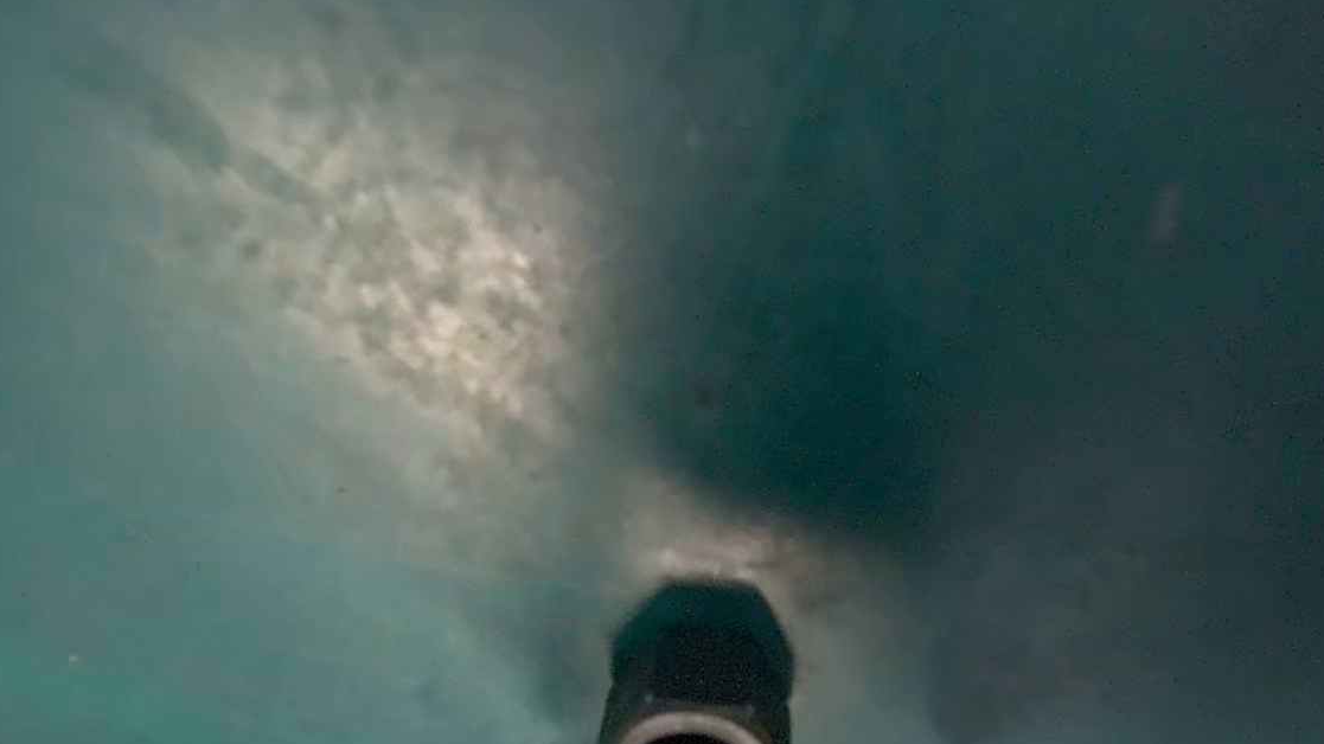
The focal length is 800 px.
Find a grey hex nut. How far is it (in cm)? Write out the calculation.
Position in the image: (694, 741)
Edge pixels: (601, 731), (790, 731)
Size in the image = 790 − 601 = 189 px
Physical size ≈ 2.2 cm
Distance = focal length × physical size / size in the image = 800 × 2.2 / 189 = 9.3 cm
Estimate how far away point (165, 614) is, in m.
0.10
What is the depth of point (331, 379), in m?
0.09
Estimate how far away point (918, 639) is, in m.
0.10
